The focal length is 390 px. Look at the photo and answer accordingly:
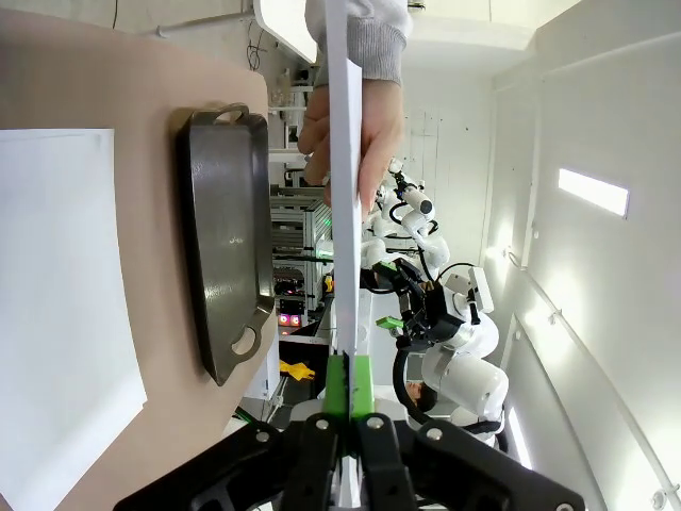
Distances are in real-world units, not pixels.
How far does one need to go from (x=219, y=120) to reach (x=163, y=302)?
0.909 feet

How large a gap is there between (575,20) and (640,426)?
10.810 ft

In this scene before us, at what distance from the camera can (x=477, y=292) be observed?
1.939 ft

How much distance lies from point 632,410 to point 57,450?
2.689m

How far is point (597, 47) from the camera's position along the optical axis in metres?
2.231

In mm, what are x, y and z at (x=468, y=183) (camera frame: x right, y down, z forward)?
(1837, -1037, 5149)

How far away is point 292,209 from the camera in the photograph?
219.3 cm

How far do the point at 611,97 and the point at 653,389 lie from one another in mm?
2055

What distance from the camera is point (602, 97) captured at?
2288 millimetres

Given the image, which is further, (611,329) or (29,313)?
(611,329)

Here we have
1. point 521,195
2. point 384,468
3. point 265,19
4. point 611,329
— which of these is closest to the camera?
point 384,468

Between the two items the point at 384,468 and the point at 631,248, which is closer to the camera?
the point at 384,468

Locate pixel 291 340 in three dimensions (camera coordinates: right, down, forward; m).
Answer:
(-0.336, 0.587, 2.658)

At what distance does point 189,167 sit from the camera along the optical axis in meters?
0.417

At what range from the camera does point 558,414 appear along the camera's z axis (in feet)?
8.979

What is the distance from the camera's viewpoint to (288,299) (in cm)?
238.6

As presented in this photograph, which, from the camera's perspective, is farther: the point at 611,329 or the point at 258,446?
the point at 611,329

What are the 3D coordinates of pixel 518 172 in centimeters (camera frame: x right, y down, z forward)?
(217.9, -101.7, 422.3)

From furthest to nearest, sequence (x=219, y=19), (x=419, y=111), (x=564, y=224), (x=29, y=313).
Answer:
(x=419, y=111)
(x=564, y=224)
(x=219, y=19)
(x=29, y=313)

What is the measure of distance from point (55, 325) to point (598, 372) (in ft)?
9.862

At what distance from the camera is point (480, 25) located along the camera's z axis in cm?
367.1

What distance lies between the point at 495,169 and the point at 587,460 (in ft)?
12.803

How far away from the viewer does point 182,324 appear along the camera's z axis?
1.548 ft
